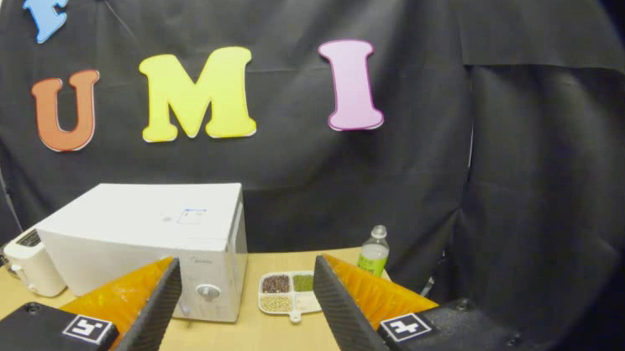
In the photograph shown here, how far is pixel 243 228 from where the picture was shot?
0.60 meters

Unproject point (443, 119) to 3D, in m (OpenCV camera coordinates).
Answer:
(0.441, -0.191, 0.792)

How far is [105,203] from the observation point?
451 mm

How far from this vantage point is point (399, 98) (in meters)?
0.75

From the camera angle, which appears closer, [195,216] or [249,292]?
[195,216]

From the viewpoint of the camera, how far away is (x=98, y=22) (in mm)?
504

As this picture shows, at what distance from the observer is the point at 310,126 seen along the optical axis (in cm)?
73.9

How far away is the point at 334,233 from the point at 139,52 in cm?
89.3

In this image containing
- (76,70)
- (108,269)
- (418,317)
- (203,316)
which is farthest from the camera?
(76,70)

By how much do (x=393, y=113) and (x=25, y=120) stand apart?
1207 millimetres

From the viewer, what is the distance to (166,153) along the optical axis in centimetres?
70.5

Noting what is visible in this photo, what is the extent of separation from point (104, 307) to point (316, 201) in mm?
744

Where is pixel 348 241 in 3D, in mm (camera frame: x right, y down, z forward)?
(129, 249, 879)

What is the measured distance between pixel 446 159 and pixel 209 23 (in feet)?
2.92

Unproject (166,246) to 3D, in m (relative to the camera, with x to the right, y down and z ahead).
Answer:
(-0.211, 0.127, 0.346)

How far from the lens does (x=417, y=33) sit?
2.271 feet

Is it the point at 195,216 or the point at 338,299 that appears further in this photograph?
the point at 195,216

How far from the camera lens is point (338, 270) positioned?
132mm

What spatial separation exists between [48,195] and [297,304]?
90.2 cm

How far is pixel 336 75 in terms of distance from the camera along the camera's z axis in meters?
0.70

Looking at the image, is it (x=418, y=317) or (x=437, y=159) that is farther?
(x=437, y=159)

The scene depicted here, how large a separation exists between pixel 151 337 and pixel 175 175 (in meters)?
0.75

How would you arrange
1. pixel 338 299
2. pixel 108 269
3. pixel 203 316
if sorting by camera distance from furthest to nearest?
pixel 203 316, pixel 108 269, pixel 338 299
